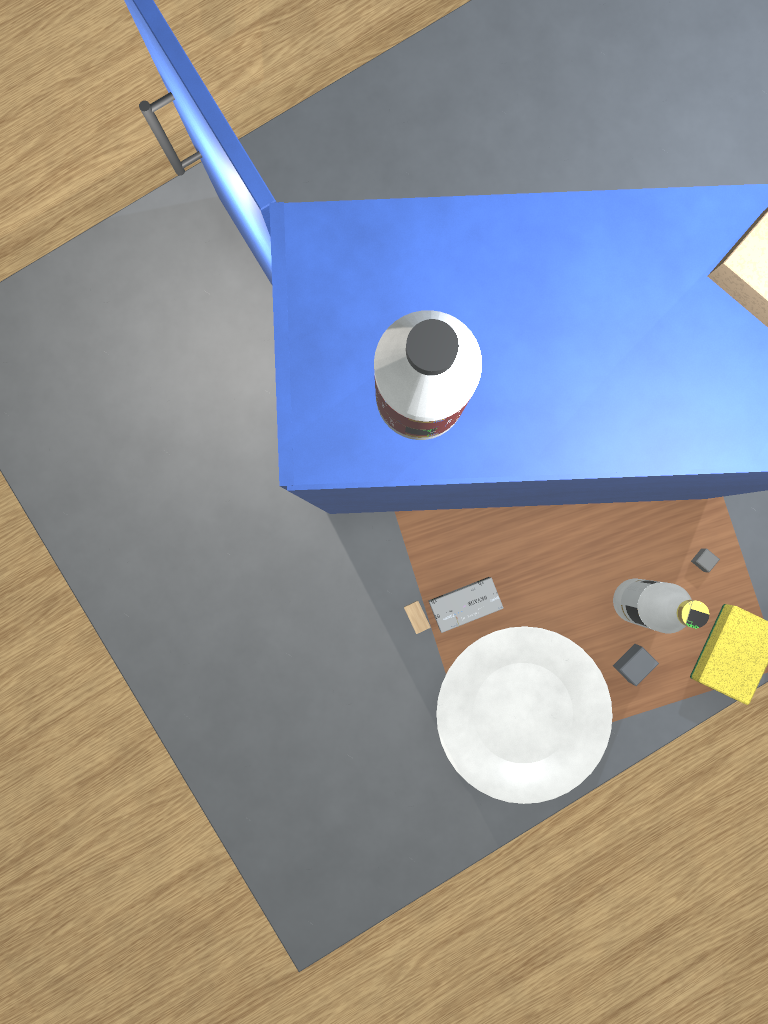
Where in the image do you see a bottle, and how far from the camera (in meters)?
(425, 373), 0.510 meters

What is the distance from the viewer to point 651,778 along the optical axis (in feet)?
6.275

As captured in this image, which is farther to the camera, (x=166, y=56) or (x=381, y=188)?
(x=381, y=188)

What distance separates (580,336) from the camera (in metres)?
0.675

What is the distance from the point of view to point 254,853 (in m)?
1.178

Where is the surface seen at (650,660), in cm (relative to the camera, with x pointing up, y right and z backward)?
(-19.4, 34.7, -114.9)

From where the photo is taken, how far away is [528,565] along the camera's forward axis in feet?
3.909

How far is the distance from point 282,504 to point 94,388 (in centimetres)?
30.2

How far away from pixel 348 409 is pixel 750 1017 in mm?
1873

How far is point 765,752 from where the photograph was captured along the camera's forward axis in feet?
6.281

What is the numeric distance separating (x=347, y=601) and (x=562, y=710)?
323 mm

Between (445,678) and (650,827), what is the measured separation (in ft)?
3.288

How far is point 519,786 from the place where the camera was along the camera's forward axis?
1.169 meters

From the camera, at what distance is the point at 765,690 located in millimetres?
1919

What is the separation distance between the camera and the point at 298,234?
26.70 inches

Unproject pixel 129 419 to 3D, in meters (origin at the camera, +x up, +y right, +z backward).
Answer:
(0.126, -0.346, -1.200)

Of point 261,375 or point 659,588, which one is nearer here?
point 659,588

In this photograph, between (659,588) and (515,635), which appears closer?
(659,588)
